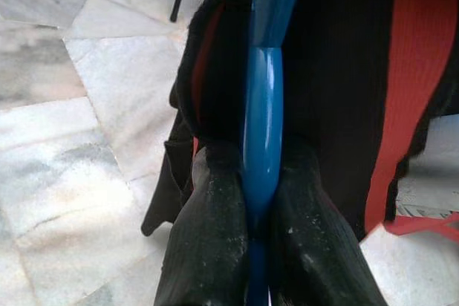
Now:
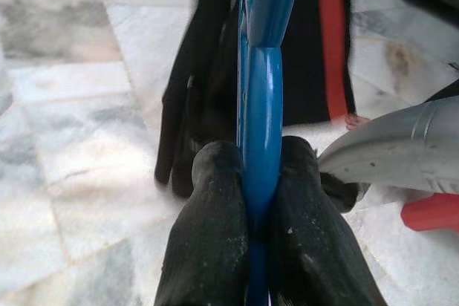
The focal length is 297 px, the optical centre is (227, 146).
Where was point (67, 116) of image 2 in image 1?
[31, 160]
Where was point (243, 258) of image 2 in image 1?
on the gripper
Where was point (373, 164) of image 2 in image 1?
moved
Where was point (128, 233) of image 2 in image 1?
[107, 278]
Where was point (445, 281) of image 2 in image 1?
[431, 282]
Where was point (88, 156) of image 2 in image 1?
[58, 201]
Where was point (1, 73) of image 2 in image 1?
out of view
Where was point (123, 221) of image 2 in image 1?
[101, 266]
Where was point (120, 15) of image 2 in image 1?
[81, 50]
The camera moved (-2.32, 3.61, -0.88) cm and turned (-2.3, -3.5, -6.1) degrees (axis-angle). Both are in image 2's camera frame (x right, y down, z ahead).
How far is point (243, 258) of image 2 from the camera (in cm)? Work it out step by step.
Same point in image 1: it moves with the camera, so can't triangulate
Depth by eye ≈ 5.8 cm
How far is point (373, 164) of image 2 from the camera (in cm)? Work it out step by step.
Same point in image 1: it moved, so can't triangulate
Depth by eye ≈ 35.4 cm
